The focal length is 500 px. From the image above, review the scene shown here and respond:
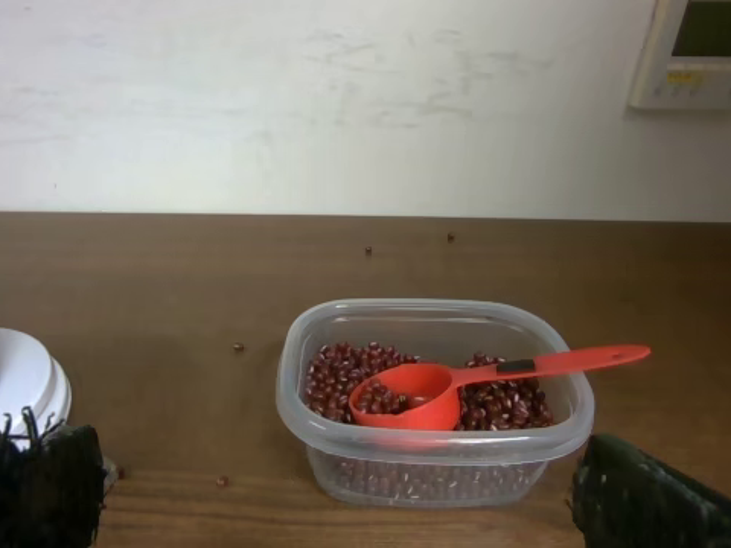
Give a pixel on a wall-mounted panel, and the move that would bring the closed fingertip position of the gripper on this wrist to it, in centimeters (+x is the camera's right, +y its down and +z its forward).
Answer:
[728,49], offset (38.9, -27.4, 44.1)

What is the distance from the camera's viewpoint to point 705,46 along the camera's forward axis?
53.2 cm

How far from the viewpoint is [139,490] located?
27.2 cm

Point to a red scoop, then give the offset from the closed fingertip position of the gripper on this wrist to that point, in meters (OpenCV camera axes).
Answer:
(450, 390), offset (0.048, 0.026, 0.165)

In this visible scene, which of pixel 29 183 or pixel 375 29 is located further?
pixel 29 183

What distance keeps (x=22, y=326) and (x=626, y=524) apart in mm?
456

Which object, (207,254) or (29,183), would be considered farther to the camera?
(29,183)

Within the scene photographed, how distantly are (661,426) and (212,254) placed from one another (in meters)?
0.42

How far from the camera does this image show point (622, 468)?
0.08 m

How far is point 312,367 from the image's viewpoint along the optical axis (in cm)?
29.6

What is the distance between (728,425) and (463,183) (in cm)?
36.7

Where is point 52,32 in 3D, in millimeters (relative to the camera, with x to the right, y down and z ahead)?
(-334, -258, 509)

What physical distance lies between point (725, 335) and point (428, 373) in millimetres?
313

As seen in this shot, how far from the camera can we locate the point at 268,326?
41.3cm

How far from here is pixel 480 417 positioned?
0.27 m

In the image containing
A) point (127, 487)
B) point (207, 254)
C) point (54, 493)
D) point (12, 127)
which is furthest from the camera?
point (12, 127)

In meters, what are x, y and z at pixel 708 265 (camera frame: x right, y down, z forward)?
(0.373, -0.009, 0.548)

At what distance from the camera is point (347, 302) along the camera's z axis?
1.036 ft

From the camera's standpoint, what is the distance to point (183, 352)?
1.240 feet
